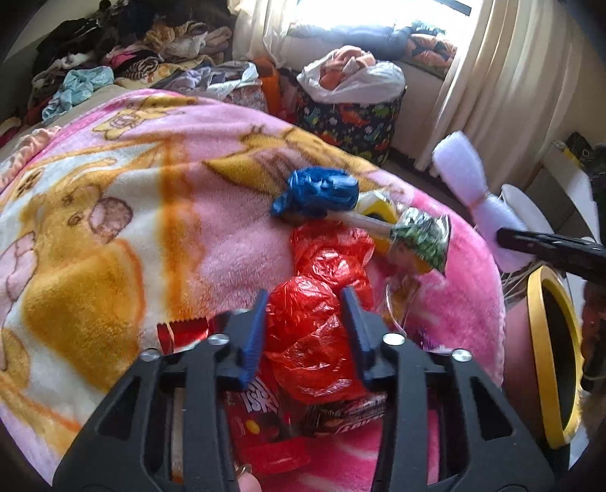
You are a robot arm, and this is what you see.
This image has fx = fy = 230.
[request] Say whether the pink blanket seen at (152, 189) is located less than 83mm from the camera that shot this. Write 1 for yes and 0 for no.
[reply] 0
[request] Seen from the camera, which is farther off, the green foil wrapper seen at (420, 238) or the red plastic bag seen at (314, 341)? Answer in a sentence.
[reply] The farther one is the green foil wrapper.
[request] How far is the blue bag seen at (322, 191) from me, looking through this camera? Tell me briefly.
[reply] 180mm, roughly.
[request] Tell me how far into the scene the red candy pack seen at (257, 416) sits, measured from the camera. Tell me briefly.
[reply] Roughly 82mm from the viewpoint.
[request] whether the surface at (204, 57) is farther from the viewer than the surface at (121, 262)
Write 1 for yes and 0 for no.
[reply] 1
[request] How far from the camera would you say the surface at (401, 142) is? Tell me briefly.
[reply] Estimated at 1203mm.
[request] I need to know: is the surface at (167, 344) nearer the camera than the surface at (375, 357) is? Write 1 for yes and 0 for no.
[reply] 0
